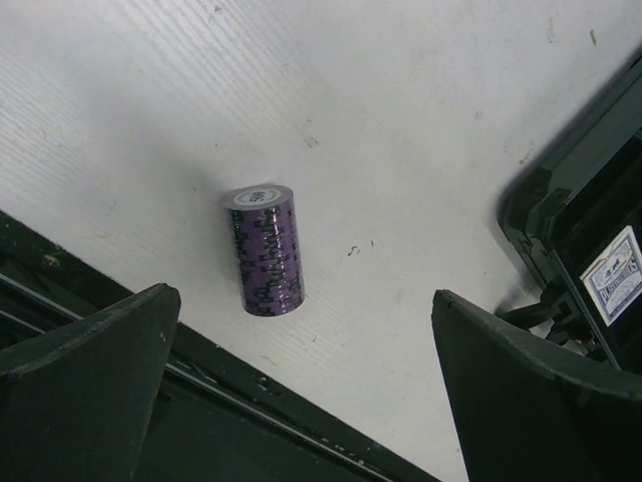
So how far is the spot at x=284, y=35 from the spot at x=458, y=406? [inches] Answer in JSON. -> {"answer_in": 8.1}
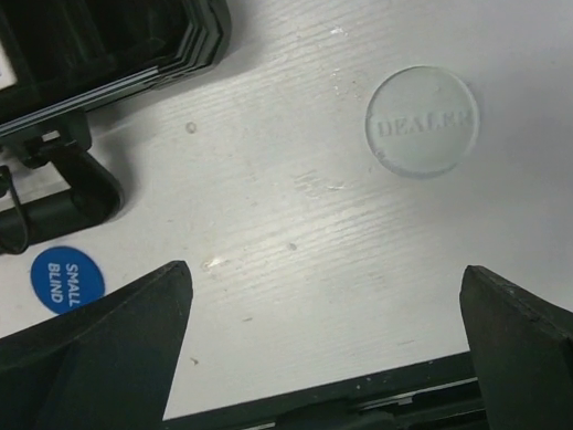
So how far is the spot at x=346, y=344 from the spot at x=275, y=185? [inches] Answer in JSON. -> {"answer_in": 4.2}
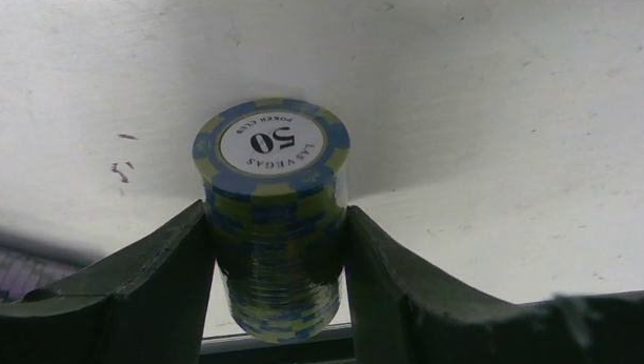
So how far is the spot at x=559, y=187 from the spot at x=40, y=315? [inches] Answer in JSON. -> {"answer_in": 6.3}
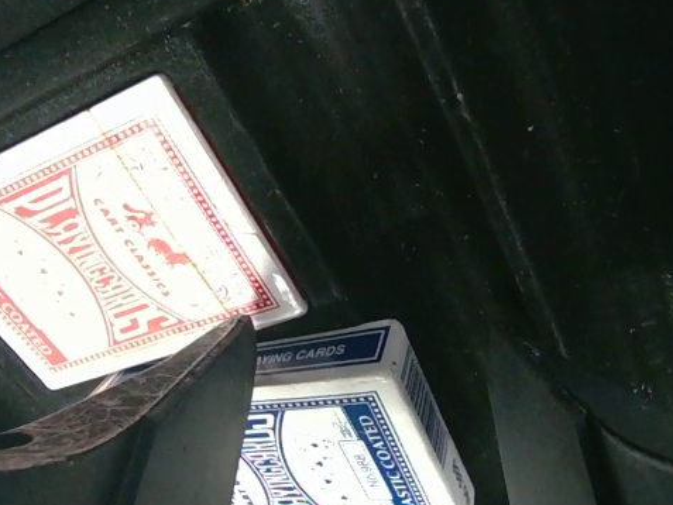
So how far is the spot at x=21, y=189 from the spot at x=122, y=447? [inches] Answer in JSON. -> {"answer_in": 3.9}
